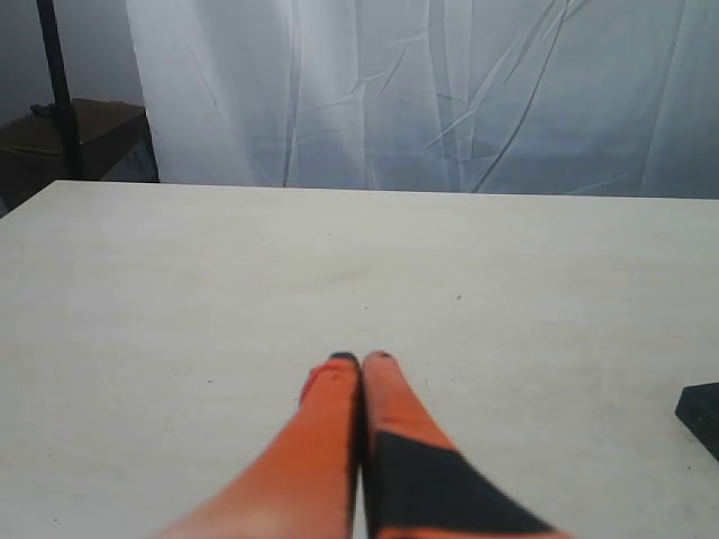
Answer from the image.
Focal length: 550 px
<question>I'm wondering how far the surface at [561, 394] is from the surface at [240, 508].
A: 54.4 centimetres
B: 25.8 centimetres
C: 17.8 centimetres
D: 37.5 centimetres</question>
<answer>D</answer>
<question>Please tell me the depth of the surface at [240, 508] as seen from the camera.
A: 6.3 centimetres
B: 3.7 centimetres</question>
<answer>A</answer>
<question>Which one's nearer, the surface at [561, 394] or the surface at [434, 498]?
A: the surface at [434, 498]
B: the surface at [561, 394]</question>
<answer>A</answer>
<question>For this image, determine the depth of the surface at [518, 416].
A: 18.0 centimetres
B: 37.6 centimetres
C: 78.7 centimetres</question>
<answer>B</answer>
<question>Give an estimate of the distance between the surface at [518, 416] and the surface at [85, 373].
A: 31.1 centimetres
B: 18.6 centimetres</question>
<answer>A</answer>
<question>So how far away from us is the surface at [467, 517] in this picture?
A: 6.4 centimetres
B: 3.7 centimetres
C: 11.0 centimetres</question>
<answer>A</answer>
<question>Compute the depth of the surface at [85, 373] in camera coordinates.
A: 22.2 centimetres
B: 41.0 centimetres</question>
<answer>B</answer>
<question>What depth would a depth sensor at the camera report for the surface at [191, 112]?
A: 20.3 centimetres
B: 79.8 centimetres
C: 40.2 centimetres
D: 10.2 centimetres</question>
<answer>B</answer>
